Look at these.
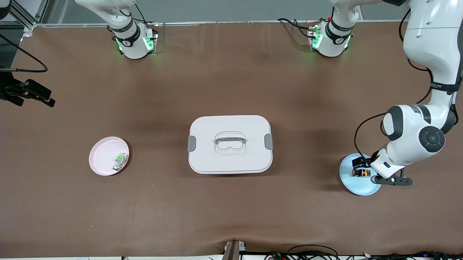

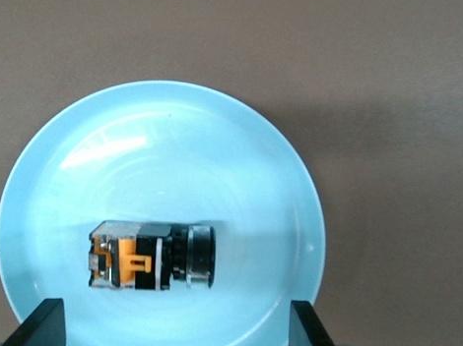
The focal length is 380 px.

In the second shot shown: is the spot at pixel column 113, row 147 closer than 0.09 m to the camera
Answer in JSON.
{"result": false}
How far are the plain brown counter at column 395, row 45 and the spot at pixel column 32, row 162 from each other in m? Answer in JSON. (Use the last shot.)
{"result_m": 0.220}
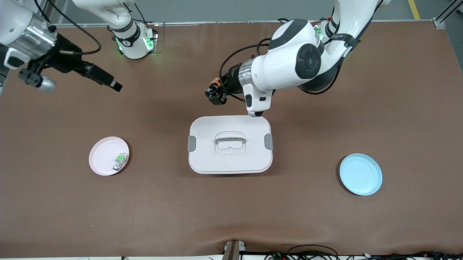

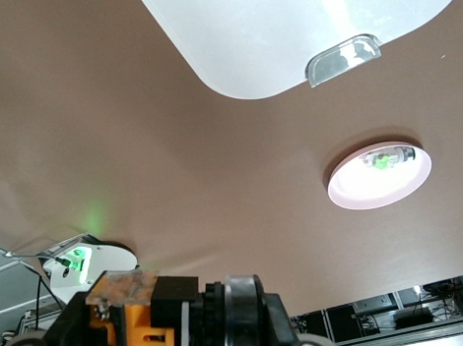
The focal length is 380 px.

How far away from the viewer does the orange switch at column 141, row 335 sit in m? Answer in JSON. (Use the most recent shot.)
{"result_m": 0.132}
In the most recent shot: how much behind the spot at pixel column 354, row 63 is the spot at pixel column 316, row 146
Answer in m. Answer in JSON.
{"result_m": 0.312}
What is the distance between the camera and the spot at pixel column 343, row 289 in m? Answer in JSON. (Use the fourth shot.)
{"result_m": 1.146}
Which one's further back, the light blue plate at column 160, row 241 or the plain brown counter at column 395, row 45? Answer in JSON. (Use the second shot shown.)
{"result": "plain brown counter"}
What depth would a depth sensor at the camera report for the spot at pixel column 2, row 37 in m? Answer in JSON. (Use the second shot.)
{"result_m": 0.213}
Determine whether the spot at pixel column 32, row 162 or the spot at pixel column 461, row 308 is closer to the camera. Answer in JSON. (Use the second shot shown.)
{"result": "spot at pixel column 32, row 162"}
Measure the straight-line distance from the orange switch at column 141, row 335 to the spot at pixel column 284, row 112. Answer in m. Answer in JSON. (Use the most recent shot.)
{"result_m": 0.496}
